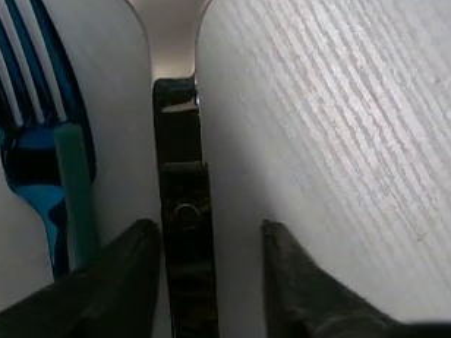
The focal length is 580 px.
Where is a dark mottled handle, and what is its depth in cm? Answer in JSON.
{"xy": [180, 169], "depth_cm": 13.7}
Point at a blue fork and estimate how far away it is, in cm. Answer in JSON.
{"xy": [25, 139], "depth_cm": 14.1}
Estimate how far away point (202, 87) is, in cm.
14.4
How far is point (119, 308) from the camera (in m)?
0.11
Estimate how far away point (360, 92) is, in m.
0.15
